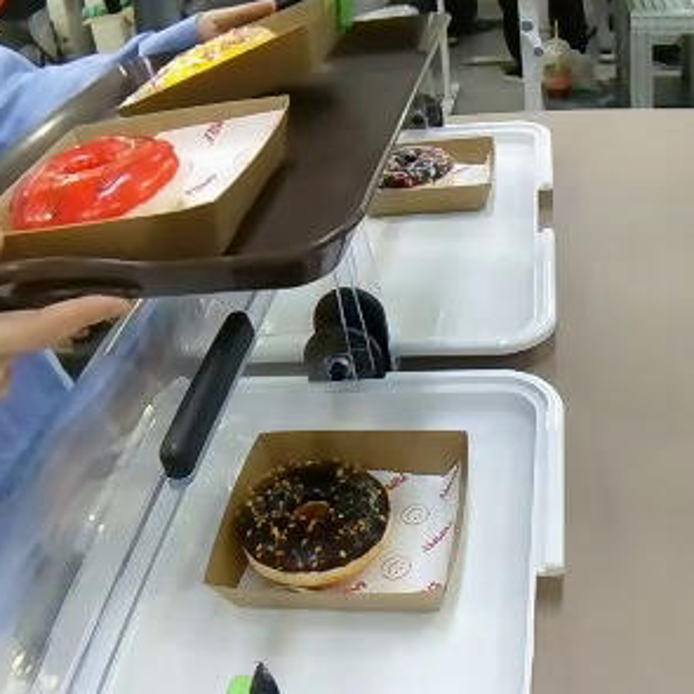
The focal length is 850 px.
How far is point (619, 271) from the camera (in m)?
0.735
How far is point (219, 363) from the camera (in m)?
0.342
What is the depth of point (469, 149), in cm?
92.3
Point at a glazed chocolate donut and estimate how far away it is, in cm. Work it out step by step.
Position in the image: (311, 523)
Edge pixels: (236, 524), (386, 524)
Size in pixels = 386 − 236 = 150 px
Physical size ≈ 9.1 cm
Depth = focal length × physical size / size in pixels = 850 × 9.1 / 150 = 51.6 cm
